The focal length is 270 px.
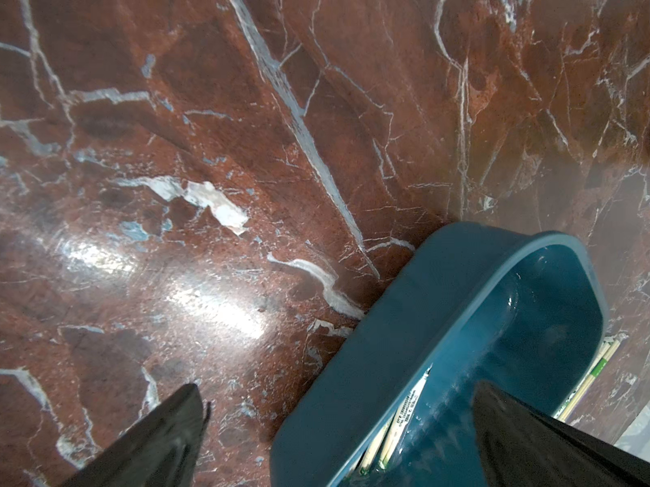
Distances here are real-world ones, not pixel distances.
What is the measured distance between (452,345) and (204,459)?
0.652 ft

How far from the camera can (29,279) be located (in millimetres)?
118

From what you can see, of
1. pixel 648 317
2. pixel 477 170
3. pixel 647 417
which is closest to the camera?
pixel 477 170

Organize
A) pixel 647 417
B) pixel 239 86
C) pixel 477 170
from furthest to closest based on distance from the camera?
1. pixel 647 417
2. pixel 477 170
3. pixel 239 86

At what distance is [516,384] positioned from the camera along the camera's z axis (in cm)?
21.9

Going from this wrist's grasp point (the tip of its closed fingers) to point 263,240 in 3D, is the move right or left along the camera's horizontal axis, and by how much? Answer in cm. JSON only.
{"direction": "left", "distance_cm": 3.7}

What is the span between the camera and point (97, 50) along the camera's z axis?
103 mm

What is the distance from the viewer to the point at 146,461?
2.84 inches

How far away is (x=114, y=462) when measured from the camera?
0.216 feet

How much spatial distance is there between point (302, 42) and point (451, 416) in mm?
285

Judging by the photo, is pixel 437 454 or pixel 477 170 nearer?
pixel 477 170

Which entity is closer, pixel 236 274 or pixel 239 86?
pixel 239 86

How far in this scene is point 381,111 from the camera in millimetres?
147

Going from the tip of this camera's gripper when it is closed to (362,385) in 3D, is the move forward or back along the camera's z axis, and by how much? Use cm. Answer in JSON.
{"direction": "forward", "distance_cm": 5.0}

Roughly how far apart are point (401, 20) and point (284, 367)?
0.196m

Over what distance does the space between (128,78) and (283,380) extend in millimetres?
170

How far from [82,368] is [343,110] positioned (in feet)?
0.572

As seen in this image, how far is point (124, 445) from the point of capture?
0.070 meters

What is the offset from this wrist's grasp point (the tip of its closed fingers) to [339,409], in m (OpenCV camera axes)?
(0.004, 0.035, 0.054)

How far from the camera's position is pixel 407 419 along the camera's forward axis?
0.227 meters

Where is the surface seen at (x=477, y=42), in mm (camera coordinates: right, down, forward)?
(88, -108, 153)

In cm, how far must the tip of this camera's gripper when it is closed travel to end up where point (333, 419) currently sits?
6.6

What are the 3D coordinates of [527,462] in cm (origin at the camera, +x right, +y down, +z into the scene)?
(5.0, 5.1, 6.6)

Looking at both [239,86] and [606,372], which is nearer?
[239,86]

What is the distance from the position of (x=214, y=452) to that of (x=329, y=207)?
0.167 metres

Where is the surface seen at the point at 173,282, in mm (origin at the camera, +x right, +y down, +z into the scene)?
(-74, 18, 138)

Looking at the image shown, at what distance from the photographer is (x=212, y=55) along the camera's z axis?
11.5cm
